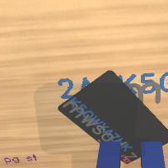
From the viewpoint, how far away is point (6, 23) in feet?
0.471

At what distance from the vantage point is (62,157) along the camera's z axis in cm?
20.5

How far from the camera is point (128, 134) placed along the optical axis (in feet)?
0.586

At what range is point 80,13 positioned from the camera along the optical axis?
0.133 m

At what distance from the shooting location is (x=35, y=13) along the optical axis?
0.137m

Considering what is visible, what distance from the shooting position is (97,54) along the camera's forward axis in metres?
0.145

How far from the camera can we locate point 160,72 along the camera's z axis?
0.475 ft
